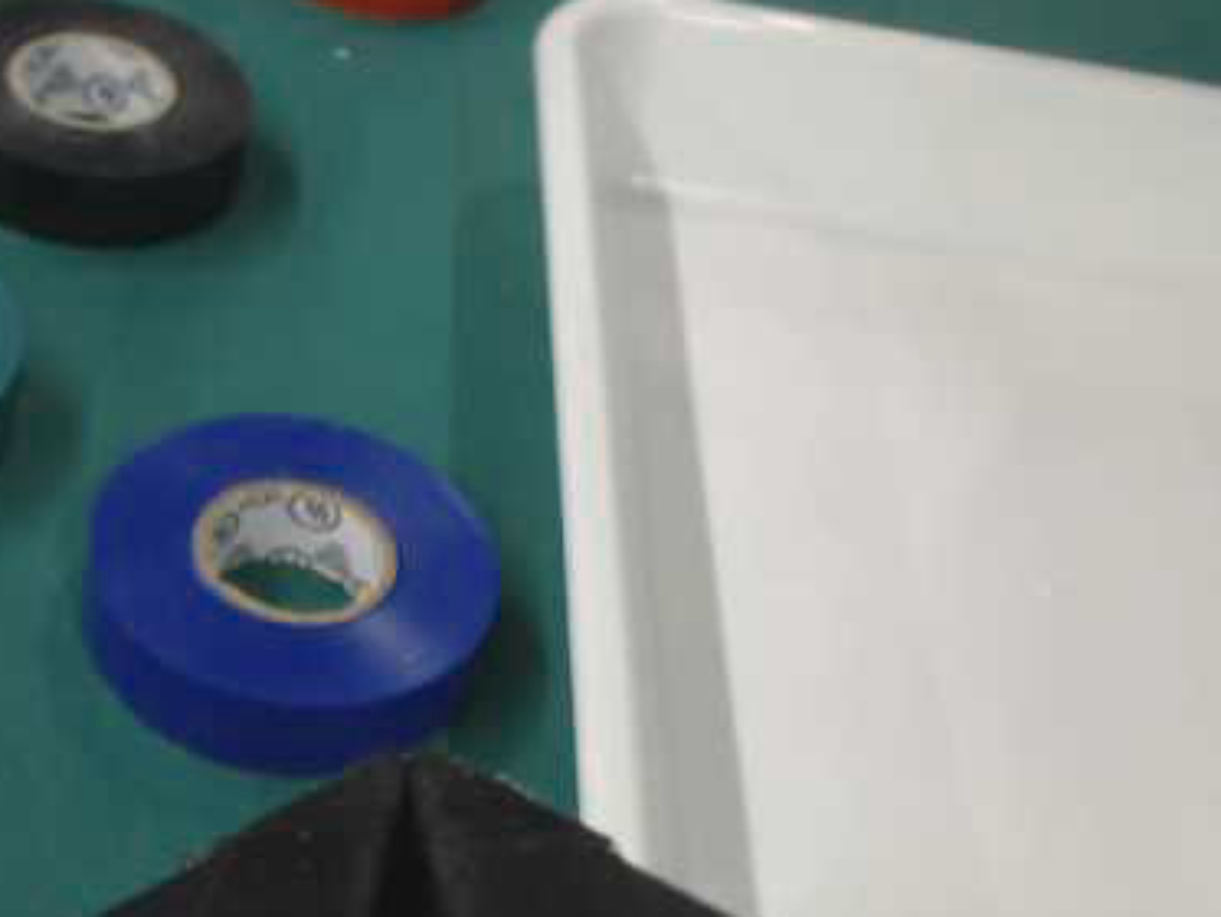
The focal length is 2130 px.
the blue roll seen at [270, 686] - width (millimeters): 70
